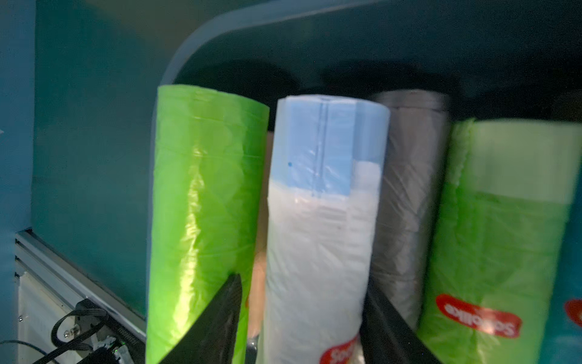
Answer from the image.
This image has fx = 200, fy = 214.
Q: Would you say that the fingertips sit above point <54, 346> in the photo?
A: yes
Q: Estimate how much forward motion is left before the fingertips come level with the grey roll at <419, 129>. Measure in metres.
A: roughly 0.022 m
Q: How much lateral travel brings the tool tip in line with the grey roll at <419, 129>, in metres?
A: right by 0.049 m
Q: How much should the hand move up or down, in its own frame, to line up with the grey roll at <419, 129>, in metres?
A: up by 0.065 m
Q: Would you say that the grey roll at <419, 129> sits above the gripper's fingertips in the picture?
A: yes
